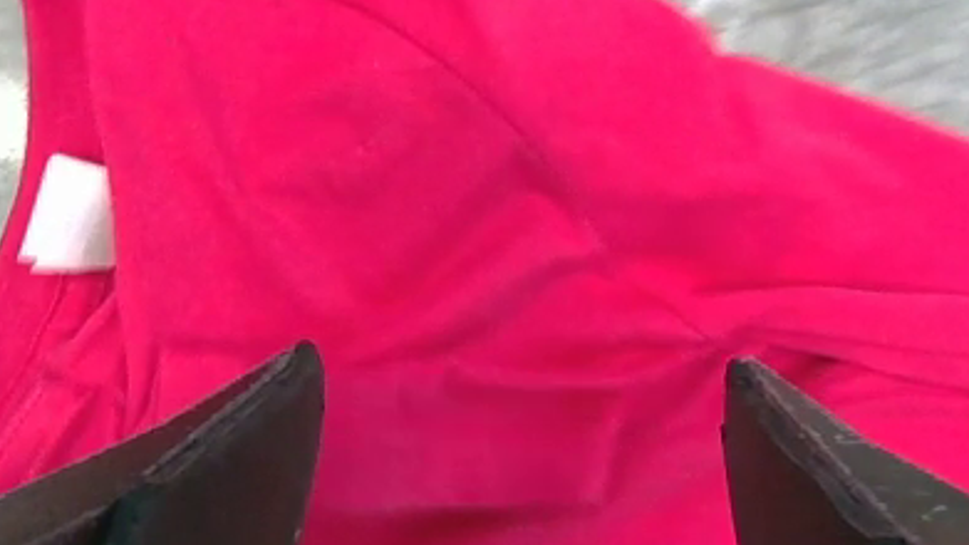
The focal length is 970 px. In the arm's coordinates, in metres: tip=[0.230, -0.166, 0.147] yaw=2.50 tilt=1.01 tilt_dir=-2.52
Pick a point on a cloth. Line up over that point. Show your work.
Cloth: at (395, 132)
Going straight down, the gripper lands at: (342, 350)
Offset right in the image ≈ 0.012 m
Offset up in the image ≈ 0.059 m
Image right, in the arm's axes = (cos(yaw), sin(yaw)) = (cos(2.50), sin(2.50)) = (-0.801, 0.598)
Image up, in the arm's axes = (-sin(yaw), cos(yaw)) = (-0.598, -0.801)
Move = offset right × image right + offset up × image up = 0.012 × (-0.801, 0.598) + 0.059 × (-0.598, -0.801) = (-0.045, -0.040) m
Target = tip + move = (0.230, -0.166) + (-0.045, -0.040) = (0.185, -0.206) m
Length of the move = √((-0.045)² + (-0.040)²) = 0.060 m
Lined up to begin with (within 0.02 m)? 0.060 ≥ 0.02, so no
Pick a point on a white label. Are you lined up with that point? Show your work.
White label: at (70, 236)
Going straight down, the gripper lands at: (342, 350)
Offset right in the image ≈ -0.065 m
Offset up in the image ≈ 0.027 m
Image right, in the arm's axes = (cos(yaw), sin(yaw)) = (cos(2.50), sin(2.50)) = (-0.801, 0.598)
Image up, in the arm's axes = (-sin(yaw), cos(yaw)) = (-0.598, -0.801)
Move = offset right × image right + offset up × image up = -0.065 × (-0.801, 0.598) + 0.027 × (-0.598, -0.801) = (0.036, -0.060) m
Target = tip + move = (0.230, -0.166) + (0.036, -0.060) = (0.266, -0.226) m
Length of the move = √(0.036² + (-0.060)²) = 0.070 m
Lined up (within 0.02 m)? 0.070 ≥ 0.02, so no
